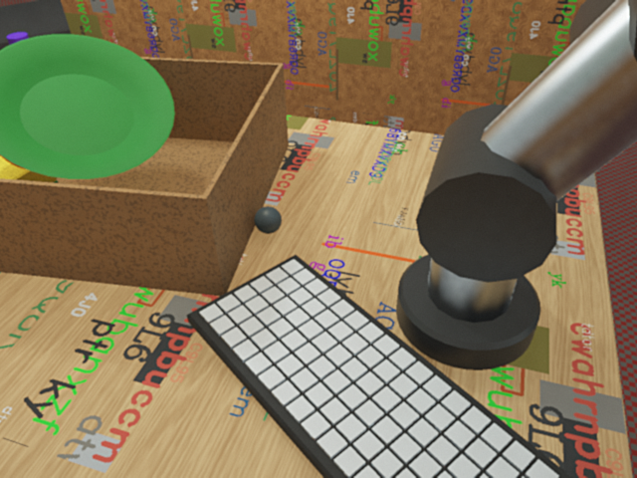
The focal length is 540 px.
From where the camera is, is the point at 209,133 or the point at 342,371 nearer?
the point at 342,371

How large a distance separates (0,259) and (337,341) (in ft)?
1.20

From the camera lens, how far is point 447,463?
0.39 meters

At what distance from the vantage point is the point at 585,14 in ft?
1.63

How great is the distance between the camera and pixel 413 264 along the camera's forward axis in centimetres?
51.7

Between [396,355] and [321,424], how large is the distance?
9.1 centimetres

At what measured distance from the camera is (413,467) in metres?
0.38

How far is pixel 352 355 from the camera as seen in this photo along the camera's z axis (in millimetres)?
462

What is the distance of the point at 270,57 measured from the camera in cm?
112.9

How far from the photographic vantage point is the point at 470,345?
0.44 meters

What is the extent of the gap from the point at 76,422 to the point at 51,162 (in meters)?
0.28

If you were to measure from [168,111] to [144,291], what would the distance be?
0.738 ft

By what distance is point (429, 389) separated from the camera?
0.43 metres

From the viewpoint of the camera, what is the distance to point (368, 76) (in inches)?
42.79

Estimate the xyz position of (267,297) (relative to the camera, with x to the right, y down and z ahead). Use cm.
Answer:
(-4.9, 5.6, 51.4)

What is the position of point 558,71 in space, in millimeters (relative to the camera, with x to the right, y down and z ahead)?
(151, -105, 337)

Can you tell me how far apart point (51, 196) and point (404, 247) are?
355 mm

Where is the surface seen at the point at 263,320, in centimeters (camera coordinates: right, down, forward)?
(-5.0, 7.4, 49.2)

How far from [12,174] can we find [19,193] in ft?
0.58
